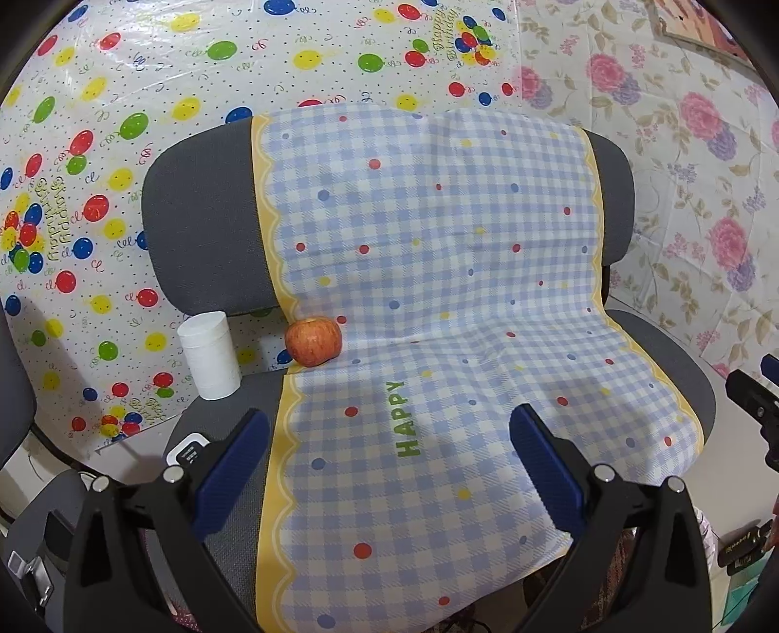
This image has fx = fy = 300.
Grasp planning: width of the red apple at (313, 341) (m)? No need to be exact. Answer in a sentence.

The width across the red apple at (313, 341) works out to 0.08 meters.

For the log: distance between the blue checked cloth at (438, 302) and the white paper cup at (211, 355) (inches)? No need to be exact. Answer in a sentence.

As the crow flies, the blue checked cloth at (438, 302) to the white paper cup at (211, 355) is 13 inches.

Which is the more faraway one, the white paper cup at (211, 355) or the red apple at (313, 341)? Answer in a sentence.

Of the pair the white paper cup at (211, 355) and the red apple at (313, 341), the one farther out is the red apple.

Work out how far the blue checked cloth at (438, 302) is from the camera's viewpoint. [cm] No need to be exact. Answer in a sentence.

In this image, the depth of the blue checked cloth at (438, 302) is roughly 46 centimeters.

